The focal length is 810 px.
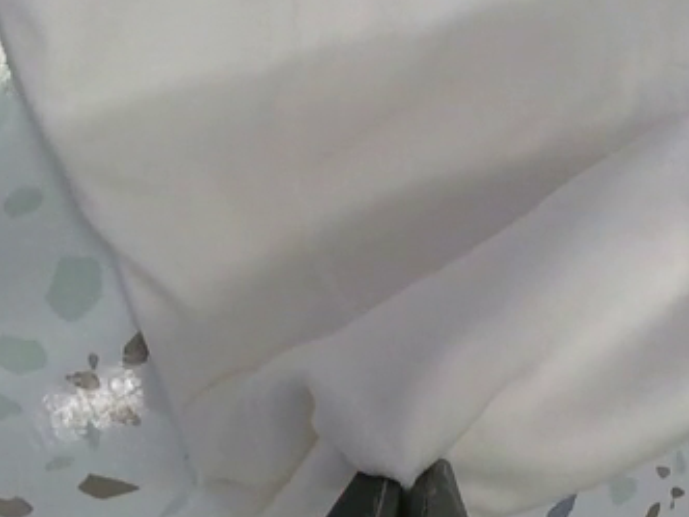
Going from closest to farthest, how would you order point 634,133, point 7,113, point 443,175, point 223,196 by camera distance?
point 7,113, point 223,196, point 443,175, point 634,133

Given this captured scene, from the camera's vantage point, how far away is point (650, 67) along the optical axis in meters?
0.347

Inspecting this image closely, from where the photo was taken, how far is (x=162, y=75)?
269 millimetres

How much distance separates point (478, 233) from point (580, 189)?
0.453ft

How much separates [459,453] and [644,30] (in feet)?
0.875

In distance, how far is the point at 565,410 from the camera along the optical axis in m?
0.149

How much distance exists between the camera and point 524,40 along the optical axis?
1.048ft

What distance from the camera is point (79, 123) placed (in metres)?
0.261

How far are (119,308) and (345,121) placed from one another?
9.9cm

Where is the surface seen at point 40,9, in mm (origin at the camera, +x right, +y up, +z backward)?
(-87, 71, -254)

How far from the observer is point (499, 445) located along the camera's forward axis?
0.472 feet

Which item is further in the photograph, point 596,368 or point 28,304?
point 28,304

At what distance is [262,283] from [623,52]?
18.4cm

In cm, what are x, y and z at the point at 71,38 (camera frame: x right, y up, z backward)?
(-8.0, 6.4, -25.8)

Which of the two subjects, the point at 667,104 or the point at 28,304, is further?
the point at 667,104

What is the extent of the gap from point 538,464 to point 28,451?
0.180m

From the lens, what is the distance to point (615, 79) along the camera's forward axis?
1.114 feet

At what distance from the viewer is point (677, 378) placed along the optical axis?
153 mm

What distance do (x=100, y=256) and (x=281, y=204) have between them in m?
0.061

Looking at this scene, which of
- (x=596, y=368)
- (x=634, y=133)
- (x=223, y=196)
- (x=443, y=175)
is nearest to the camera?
(x=596, y=368)

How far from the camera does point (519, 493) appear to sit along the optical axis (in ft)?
0.490

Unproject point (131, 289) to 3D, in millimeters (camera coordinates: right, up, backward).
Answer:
(-67, -11, -271)

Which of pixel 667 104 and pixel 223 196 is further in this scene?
pixel 667 104
